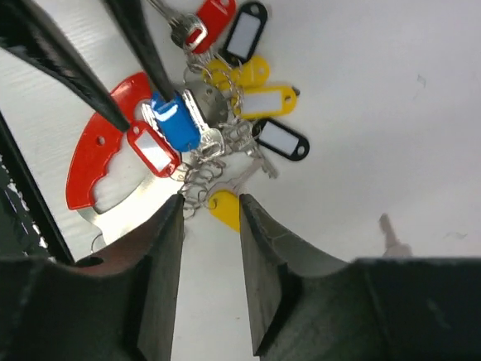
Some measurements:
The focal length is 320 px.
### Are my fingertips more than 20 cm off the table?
No

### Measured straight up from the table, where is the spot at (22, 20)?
14.3 cm

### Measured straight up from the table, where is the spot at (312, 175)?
0.0 cm

